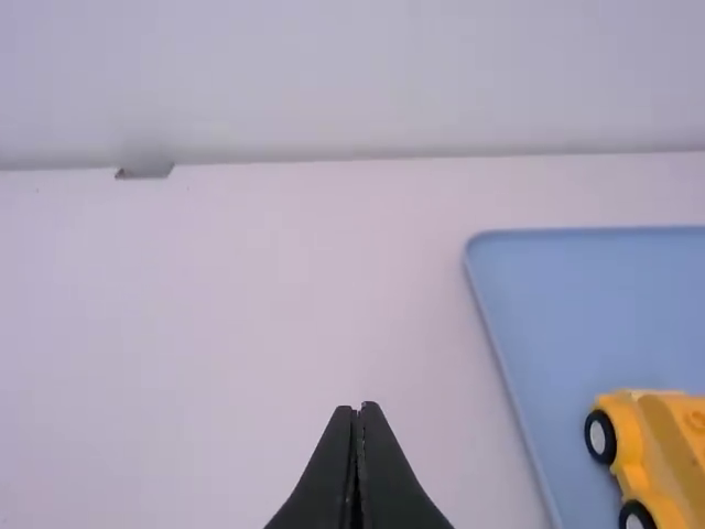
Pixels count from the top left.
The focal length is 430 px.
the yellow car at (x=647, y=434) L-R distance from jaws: Right by 14.5 centimeters.
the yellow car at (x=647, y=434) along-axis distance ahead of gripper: 8.6 centimeters.
